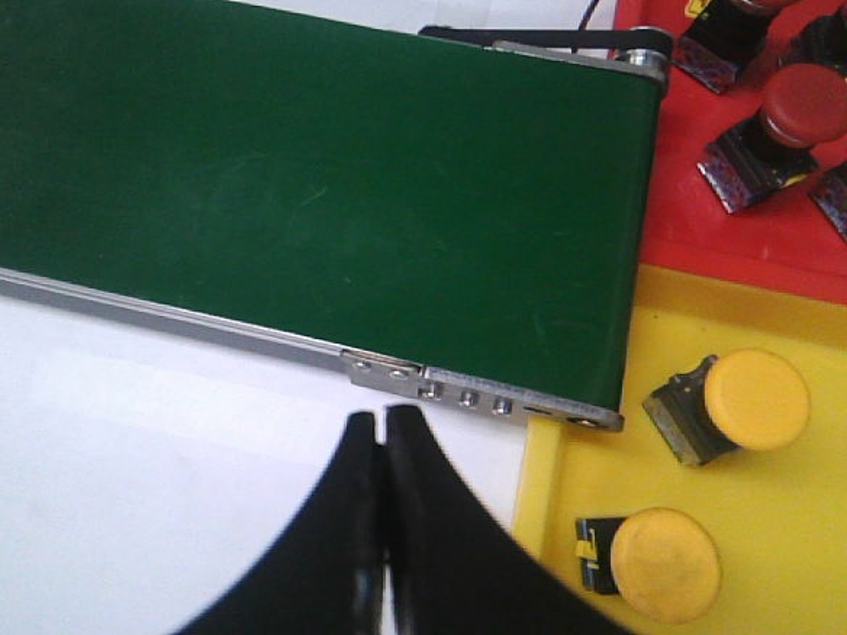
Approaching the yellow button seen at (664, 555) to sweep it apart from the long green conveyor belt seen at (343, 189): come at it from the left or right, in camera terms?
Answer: left
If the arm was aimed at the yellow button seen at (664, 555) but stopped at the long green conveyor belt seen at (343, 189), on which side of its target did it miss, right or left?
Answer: left
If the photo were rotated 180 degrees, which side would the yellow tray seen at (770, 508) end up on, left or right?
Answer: left
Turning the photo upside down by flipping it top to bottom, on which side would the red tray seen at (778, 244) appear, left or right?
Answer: right
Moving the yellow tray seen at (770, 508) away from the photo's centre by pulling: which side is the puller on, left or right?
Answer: right
